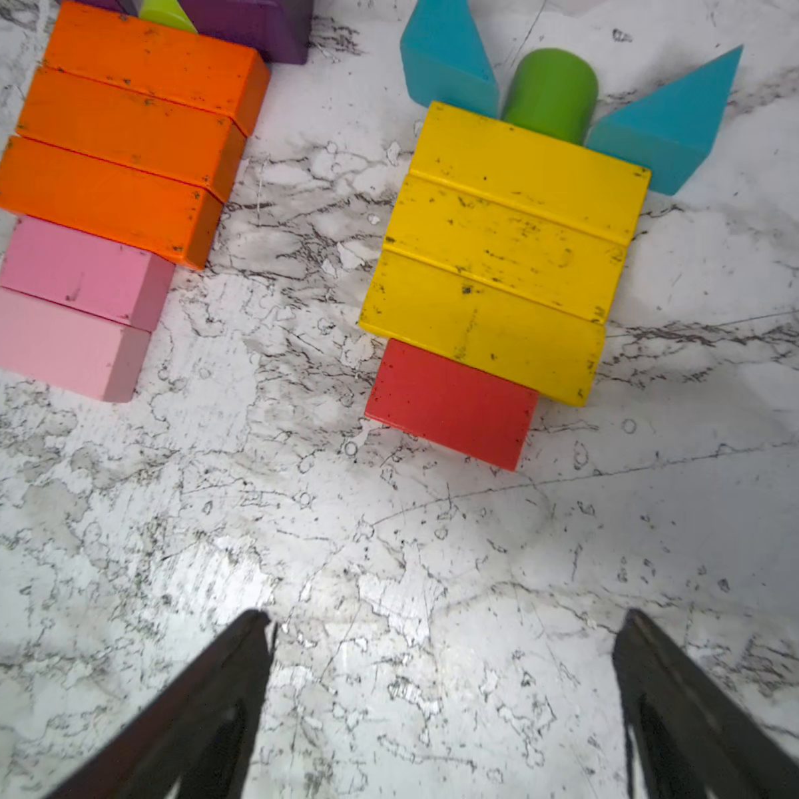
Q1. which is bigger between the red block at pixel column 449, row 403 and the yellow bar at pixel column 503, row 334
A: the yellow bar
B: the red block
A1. A

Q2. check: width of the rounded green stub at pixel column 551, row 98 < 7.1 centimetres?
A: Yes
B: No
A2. A

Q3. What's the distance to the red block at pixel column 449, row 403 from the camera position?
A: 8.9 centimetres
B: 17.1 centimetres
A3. B

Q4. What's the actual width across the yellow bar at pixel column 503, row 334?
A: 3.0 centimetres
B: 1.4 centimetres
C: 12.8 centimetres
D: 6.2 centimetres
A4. A

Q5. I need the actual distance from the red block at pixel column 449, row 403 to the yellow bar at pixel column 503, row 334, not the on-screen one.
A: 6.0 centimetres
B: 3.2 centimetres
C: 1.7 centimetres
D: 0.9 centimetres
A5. B

